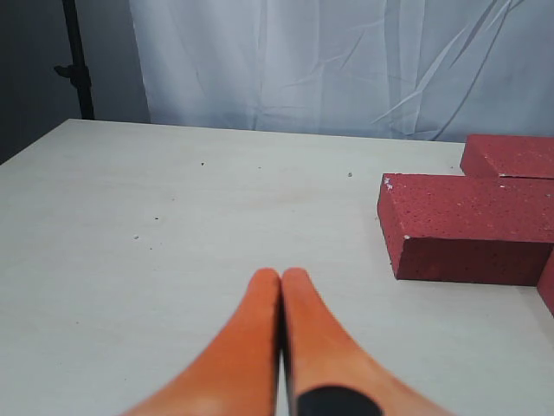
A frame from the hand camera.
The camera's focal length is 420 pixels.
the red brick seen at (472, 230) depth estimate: 15 in
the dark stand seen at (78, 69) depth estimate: 28 in
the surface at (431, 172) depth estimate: 23 in
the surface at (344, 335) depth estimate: 3 in
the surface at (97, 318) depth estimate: 14 in
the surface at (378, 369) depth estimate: 3 in
